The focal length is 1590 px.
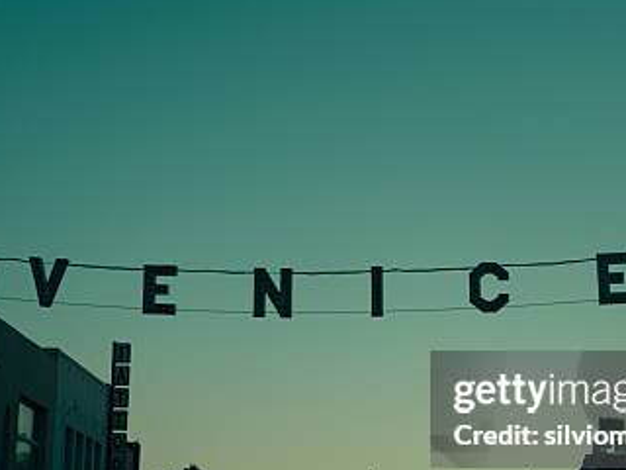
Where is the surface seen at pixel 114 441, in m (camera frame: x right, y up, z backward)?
(-6.30, -6.55, -50.26)

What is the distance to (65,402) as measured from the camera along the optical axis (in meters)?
45.0

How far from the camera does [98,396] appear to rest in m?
49.2

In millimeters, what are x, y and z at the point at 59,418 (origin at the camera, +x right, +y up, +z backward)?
(-7068, -5103, -44206)

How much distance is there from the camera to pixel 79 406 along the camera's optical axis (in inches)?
1836

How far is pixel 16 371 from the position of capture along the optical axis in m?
40.0

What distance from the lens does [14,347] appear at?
3986 cm

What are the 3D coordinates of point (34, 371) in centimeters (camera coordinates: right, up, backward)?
(-734, -358, -4178)

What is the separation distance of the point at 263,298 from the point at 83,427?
21.3 m

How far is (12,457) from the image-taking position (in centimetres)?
3948

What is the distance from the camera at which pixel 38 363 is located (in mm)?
42189

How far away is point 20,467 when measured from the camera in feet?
134

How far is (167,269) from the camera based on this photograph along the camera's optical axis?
27057 mm
